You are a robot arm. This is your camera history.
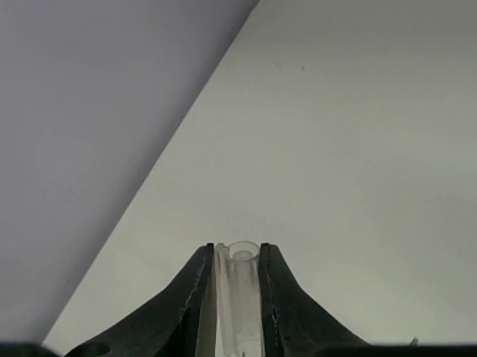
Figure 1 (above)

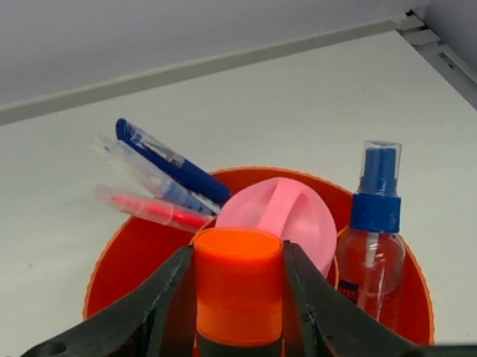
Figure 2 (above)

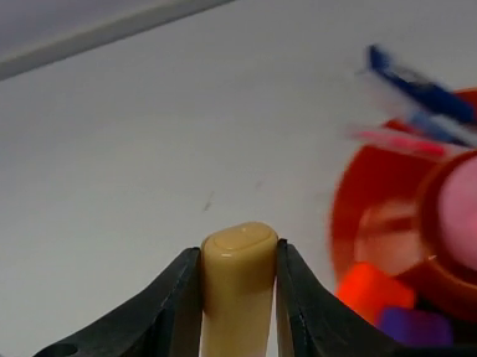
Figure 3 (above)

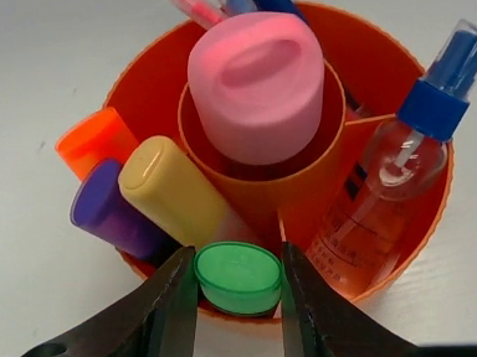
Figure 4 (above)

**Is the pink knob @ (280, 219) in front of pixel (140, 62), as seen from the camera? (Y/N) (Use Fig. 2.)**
Y

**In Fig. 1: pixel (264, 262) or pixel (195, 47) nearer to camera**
Pixel (264, 262) is nearer the lens.

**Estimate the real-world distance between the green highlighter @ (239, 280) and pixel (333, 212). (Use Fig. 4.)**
Around 87 mm.

